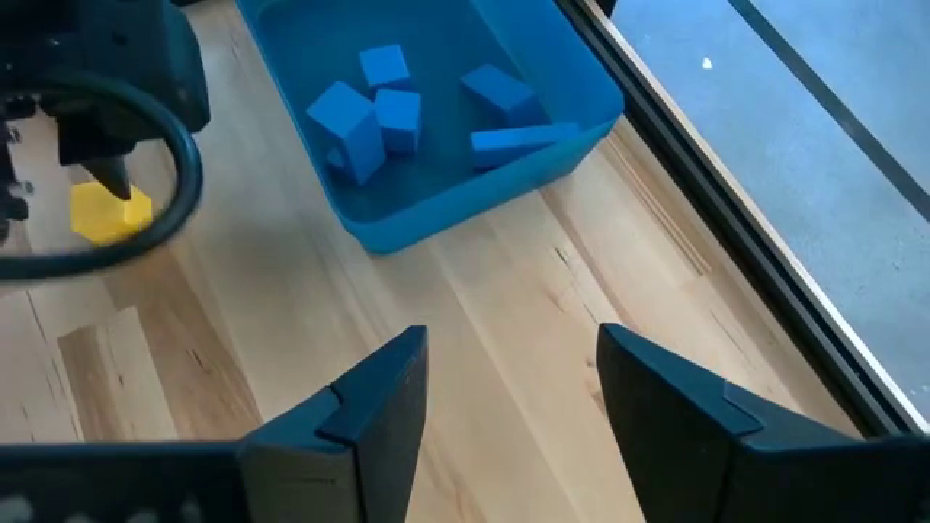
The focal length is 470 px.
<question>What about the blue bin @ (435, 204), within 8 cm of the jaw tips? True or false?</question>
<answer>False</answer>
